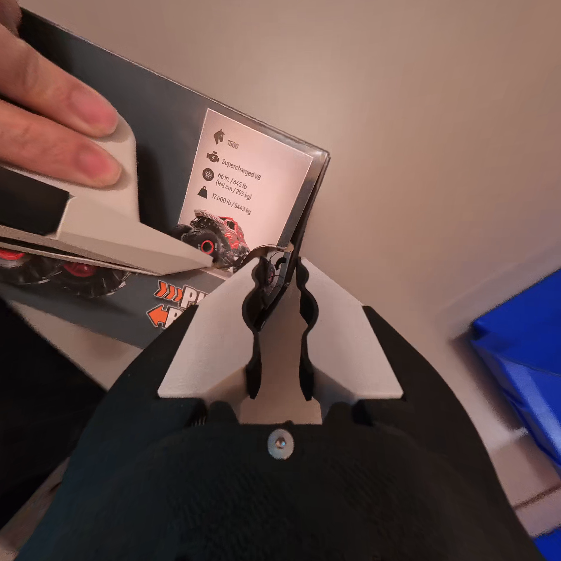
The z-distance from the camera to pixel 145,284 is 13.3 cm.
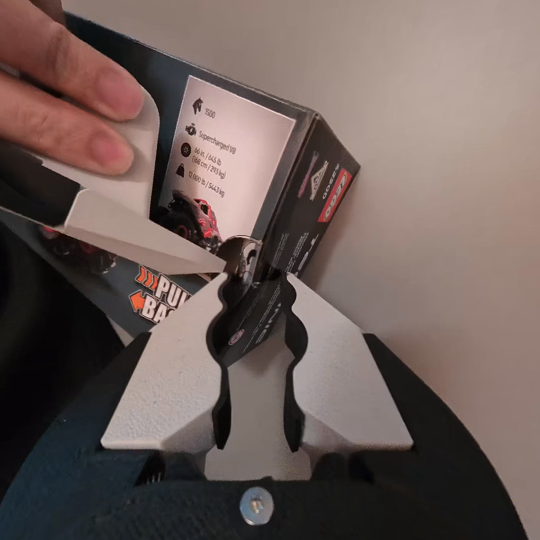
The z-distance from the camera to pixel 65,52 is 8.8 cm.
